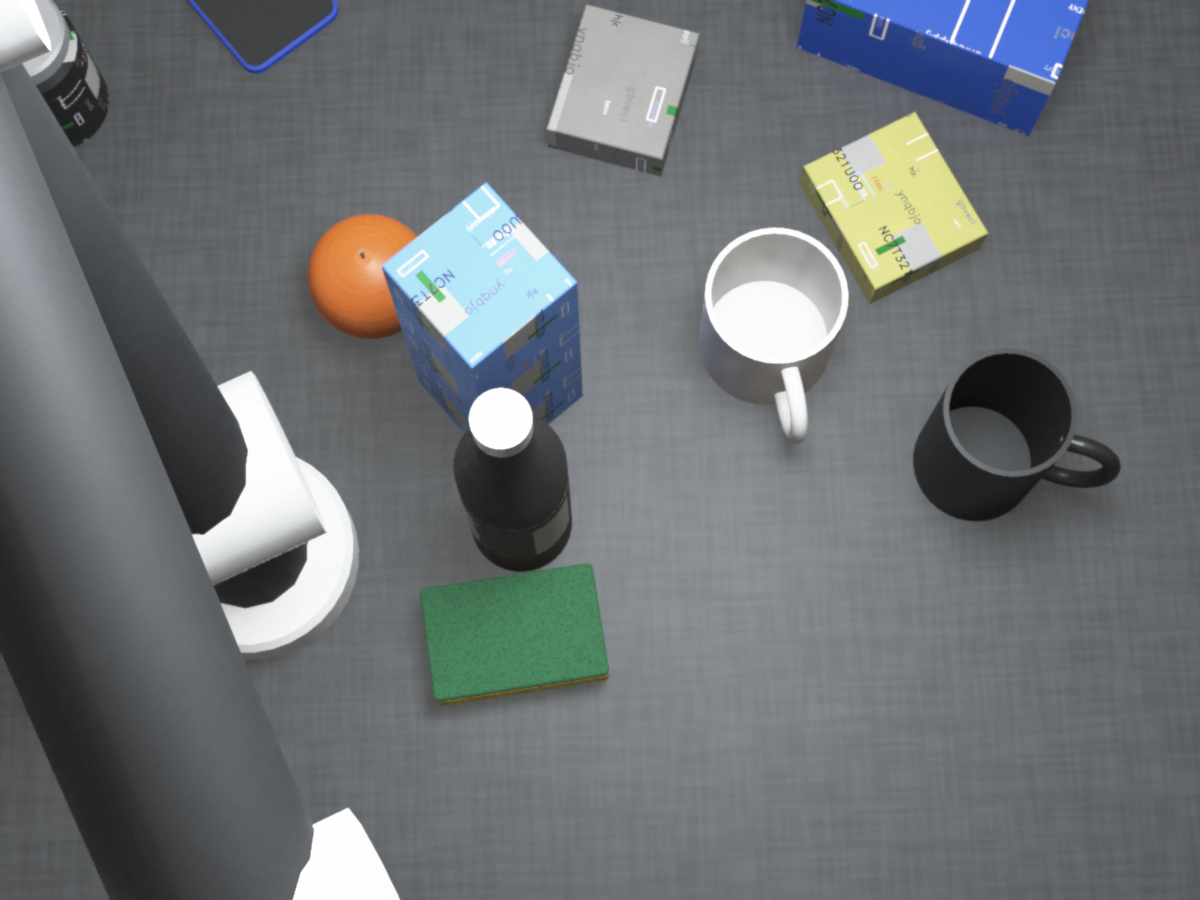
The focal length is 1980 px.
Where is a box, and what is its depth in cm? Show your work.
Location: (892, 207)
Opposite edges: (854, 141), (931, 272)
Span in the image = sqrt((931 - 854)^2 + (272 - 141)^2) = 152 px
Real span ≈ 9.3 cm
Depth = focal length * real span / span in the image = 1980 * 9.3 / 152 = 121.1 cm
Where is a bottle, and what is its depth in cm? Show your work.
Location: (513, 483)
Opposite edges: (457, 487), (567, 473)
Span in the image = sqrt((567 - 457)^2 + (487 - 473)^2) = 111 px
Real span ≈ 5.8 cm
Depth = focal length * real span / span in the image = 1980 * 5.8 / 111 = 103.5 cm
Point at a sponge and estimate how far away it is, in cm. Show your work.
Location: (514, 634)
Opposite edges: (427, 648), (601, 621)
Span in the image = sqrt((601 - 427)^2 + (648 - 621)^2) = 176 px
Real span ≈ 10.0 cm
Depth = focal length * real span / span in the image = 1980 * 10.0 / 176 = 112.5 cm
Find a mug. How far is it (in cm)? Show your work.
Location: (1003, 432)
Opposite edges: (982, 352), (1025, 495)
Span in the image = sqrt((1025 - 982)^2 + (495 - 352)^2) = 149 px
Real span ≈ 8.5 cm
Depth = focal length * real span / span in the image = 1980 * 8.5 / 149 = 113.0 cm
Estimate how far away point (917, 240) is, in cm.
118.5
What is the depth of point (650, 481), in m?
1.178
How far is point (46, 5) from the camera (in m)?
1.145
